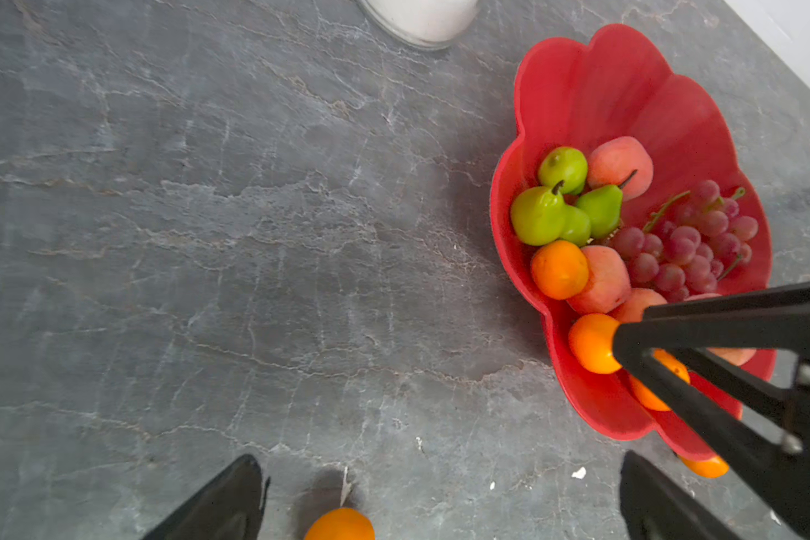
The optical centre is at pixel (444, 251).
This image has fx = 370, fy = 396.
Measured from the gripper fingertips, where does the orange ball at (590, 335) sit? Use centimetres and the camera axes x right, y down, z forward, and give x, y, z.
(8.5, -1.0, 11.7)

